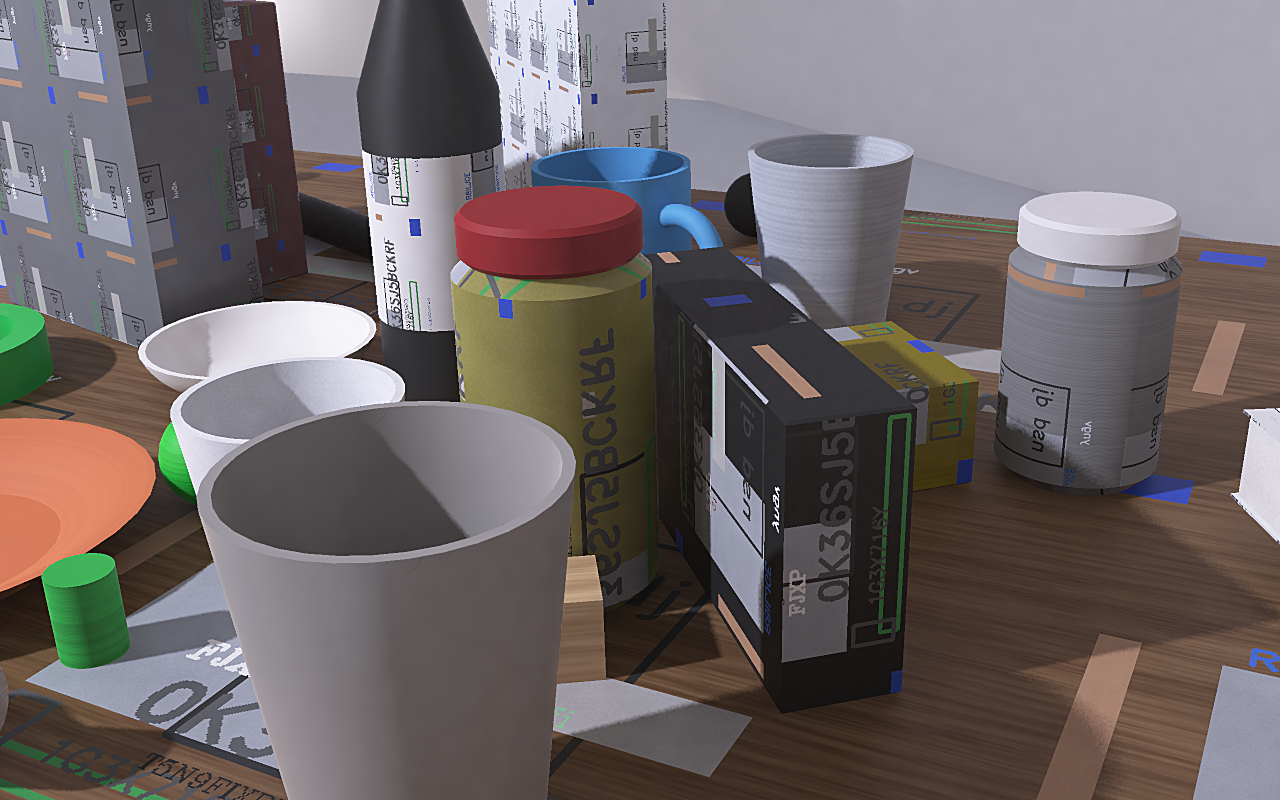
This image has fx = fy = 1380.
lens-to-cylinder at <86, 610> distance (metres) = 0.42
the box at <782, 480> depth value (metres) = 0.37
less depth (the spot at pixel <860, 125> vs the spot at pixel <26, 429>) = spot at pixel <26, 429>
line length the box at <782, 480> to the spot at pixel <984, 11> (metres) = 3.93
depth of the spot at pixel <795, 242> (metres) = 0.62
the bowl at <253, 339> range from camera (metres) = 0.68
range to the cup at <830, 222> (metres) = 0.61
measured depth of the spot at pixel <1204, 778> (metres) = 0.37
